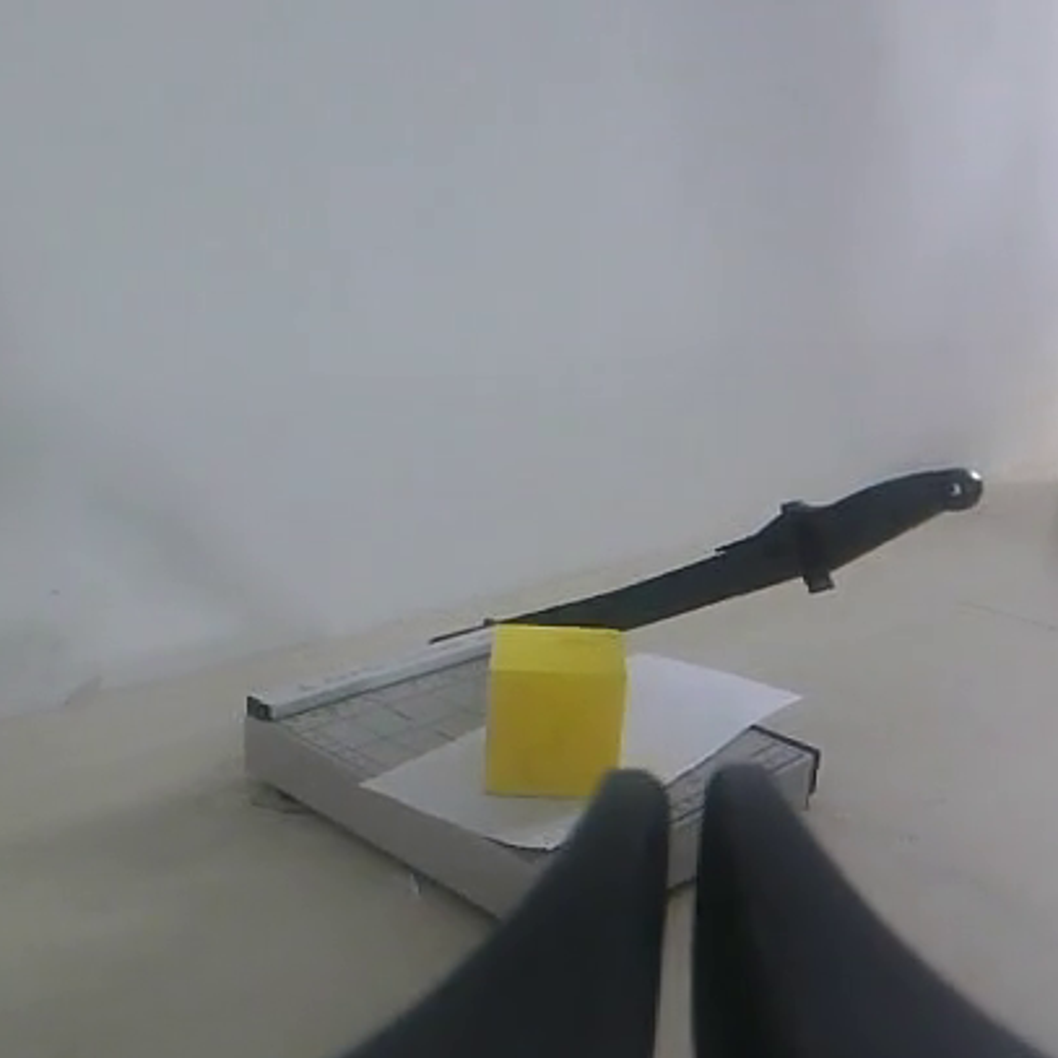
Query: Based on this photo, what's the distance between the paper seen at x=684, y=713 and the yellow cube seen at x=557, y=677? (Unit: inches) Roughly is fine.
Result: The distance is about 5 inches.
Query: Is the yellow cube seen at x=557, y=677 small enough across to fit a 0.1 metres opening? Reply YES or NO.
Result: YES
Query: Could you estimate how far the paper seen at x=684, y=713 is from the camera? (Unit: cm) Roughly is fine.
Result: It's 67 centimetres away.
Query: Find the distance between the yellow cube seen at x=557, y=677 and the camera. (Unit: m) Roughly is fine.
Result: About 0.56 metres.
